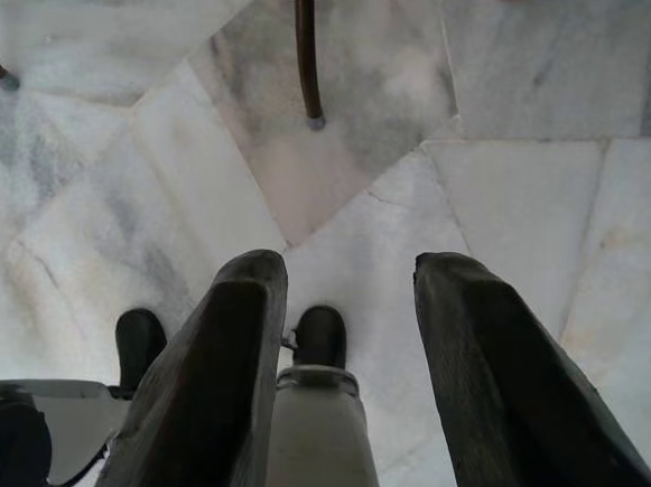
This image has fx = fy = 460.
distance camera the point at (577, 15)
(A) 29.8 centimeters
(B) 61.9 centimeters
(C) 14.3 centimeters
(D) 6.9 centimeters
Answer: B
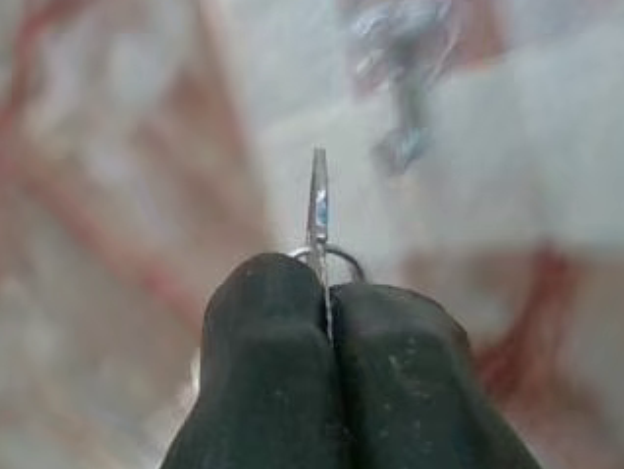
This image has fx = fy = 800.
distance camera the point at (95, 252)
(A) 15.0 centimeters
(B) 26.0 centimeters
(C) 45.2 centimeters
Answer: B
